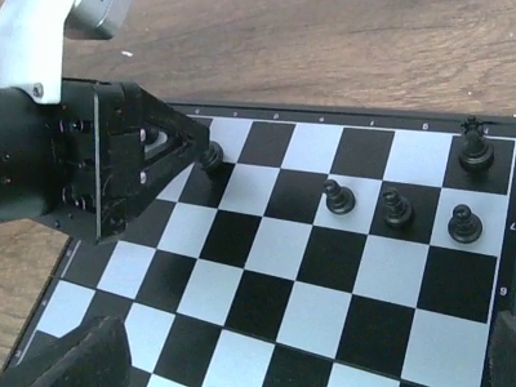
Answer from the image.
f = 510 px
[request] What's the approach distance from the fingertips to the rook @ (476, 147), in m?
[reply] 0.159 m
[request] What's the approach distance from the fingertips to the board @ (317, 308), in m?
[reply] 0.125 m
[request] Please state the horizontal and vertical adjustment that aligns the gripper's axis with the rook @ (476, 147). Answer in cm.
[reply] right: 8.3 cm, down: 2.5 cm
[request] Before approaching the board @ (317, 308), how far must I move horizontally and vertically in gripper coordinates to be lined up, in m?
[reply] right: 0.005 m, down: 0.098 m
